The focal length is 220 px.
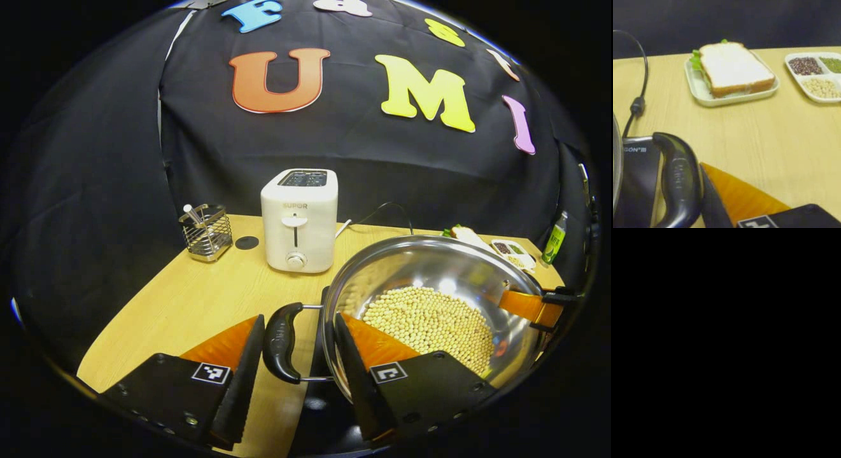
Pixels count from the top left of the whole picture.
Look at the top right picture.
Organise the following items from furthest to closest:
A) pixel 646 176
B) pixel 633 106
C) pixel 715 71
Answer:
pixel 715 71 > pixel 633 106 > pixel 646 176

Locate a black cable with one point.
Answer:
[637,105]

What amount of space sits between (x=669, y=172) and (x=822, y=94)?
293 millimetres

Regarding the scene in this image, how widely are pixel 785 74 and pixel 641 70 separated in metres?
0.282

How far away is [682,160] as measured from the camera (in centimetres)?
14.0

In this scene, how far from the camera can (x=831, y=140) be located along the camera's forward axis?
11.29 inches

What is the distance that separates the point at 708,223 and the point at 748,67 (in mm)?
299

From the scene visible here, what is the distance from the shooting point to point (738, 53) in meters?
0.394

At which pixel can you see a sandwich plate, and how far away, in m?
(731,71), 0.350 m

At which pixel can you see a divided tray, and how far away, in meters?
[827,76], 0.373 meters

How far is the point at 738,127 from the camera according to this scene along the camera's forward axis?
0.306 metres

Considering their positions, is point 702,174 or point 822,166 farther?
point 822,166

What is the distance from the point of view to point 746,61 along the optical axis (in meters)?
0.374

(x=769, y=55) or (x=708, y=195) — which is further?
(x=769, y=55)

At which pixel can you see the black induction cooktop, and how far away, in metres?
[635, 174], 0.182 metres

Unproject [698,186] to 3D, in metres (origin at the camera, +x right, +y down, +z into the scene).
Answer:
(-0.014, 0.051, 0.129)

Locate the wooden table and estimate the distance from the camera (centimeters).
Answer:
(823, 160), 26.3 centimeters

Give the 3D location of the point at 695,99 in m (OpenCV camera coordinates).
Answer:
(-0.049, -0.026, 0.347)

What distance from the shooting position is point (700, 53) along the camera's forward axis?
0.394 metres

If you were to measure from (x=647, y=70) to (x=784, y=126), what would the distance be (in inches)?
10.72

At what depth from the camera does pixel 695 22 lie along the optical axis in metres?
0.518

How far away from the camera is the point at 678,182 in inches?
4.95
